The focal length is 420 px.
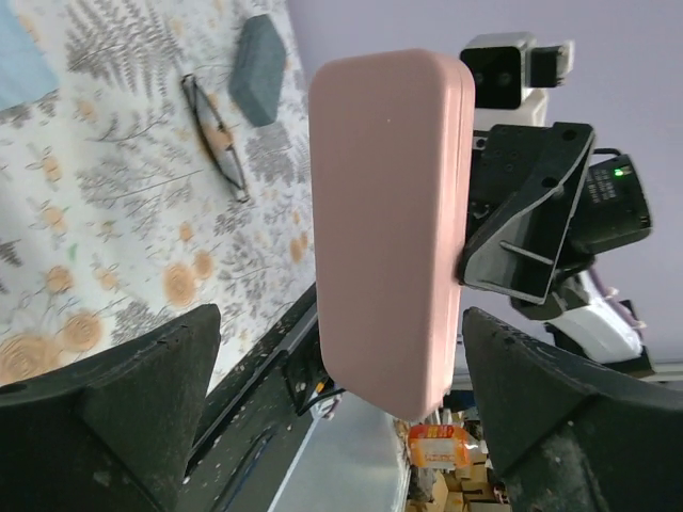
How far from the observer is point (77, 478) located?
71mm

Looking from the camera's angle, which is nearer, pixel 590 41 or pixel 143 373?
pixel 143 373

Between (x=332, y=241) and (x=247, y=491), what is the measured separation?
352mm

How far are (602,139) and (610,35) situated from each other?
0.524ft

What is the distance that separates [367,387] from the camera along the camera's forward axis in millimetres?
208

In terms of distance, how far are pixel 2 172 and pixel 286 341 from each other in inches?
14.80

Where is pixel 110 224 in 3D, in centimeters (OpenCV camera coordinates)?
(-18.2, -2.8, 32.4)

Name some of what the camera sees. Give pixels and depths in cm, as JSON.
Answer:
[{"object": "case", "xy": [390, 224], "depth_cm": 17.6}, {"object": "light blue cloth", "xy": [19, 59], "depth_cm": 27.5}]

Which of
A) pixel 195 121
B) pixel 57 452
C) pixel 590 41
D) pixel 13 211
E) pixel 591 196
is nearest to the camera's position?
pixel 57 452

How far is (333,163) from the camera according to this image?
0.185 meters

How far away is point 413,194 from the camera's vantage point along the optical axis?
165 mm

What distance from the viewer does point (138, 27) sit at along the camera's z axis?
0.384 meters

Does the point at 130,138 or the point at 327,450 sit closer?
the point at 130,138

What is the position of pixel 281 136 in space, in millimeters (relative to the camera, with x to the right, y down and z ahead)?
(-96, -193, 647)

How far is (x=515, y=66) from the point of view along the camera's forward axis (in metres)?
0.254

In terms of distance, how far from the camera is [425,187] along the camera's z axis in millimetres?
162

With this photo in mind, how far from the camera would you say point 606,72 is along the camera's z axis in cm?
67.3

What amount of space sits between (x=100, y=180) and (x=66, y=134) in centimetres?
3.9
